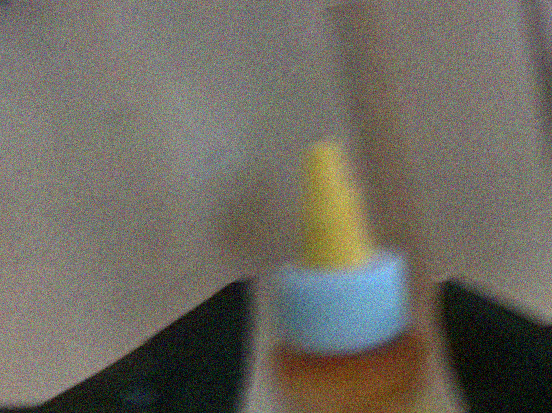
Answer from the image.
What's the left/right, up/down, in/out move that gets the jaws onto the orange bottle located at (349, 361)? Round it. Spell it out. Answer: zero centimetres left / one centimetre down / one centimetre back
